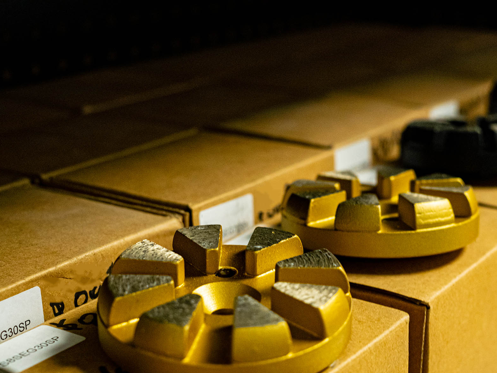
Roughly how long would you say the center hole of disc located at (223, 295) is? I need it in cm.
=> 3 cm.
Could you estimate how far the white label located at (23, 351) is from the camera? I need it in cm.
=> 44 cm.
Estimate the distance that separates the black grinding disc located at (478, 146) and the center hole of disc located at (223, 295). I need it in cm.
=> 23 cm.
